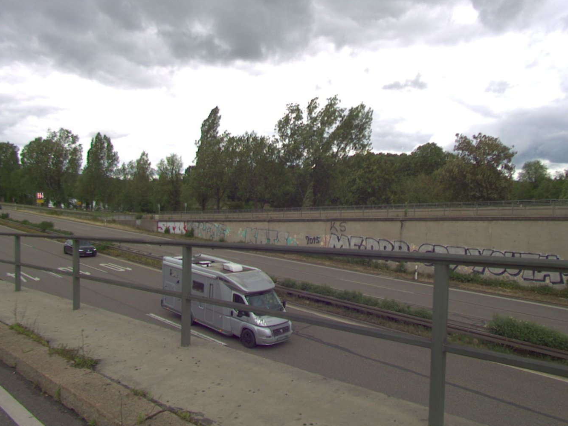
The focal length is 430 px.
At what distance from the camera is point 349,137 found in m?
63.5

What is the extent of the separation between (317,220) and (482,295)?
1740 cm

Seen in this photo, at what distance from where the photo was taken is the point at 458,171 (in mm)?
40553

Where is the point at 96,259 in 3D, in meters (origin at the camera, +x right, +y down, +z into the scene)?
(-17.01, 4.10, 38.77)

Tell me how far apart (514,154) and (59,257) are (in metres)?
43.9

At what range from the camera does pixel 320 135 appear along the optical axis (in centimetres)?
5657

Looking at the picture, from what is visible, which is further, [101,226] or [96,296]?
[101,226]

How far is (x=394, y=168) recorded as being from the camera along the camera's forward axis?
5030 centimetres

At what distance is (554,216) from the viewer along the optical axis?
28.7 metres

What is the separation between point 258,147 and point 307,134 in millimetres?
10557

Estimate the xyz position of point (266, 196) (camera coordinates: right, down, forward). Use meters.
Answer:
(-2.43, -2.24, 58.75)

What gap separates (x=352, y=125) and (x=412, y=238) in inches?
1161

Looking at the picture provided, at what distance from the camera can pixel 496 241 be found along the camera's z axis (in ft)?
103

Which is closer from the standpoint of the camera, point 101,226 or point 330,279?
point 330,279

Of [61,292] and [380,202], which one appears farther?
[380,202]

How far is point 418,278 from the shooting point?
3333 centimetres

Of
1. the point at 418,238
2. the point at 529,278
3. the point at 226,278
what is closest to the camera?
the point at 226,278

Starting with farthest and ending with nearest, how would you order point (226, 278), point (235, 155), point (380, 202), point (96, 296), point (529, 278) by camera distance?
point (235, 155) → point (380, 202) → point (529, 278) → point (96, 296) → point (226, 278)

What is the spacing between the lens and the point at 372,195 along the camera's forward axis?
163 ft

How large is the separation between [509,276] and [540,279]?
1.94 meters

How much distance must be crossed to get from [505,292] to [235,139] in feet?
142

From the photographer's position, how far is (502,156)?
130ft

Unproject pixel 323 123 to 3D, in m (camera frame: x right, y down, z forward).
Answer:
(5.40, -12.05, 58.62)
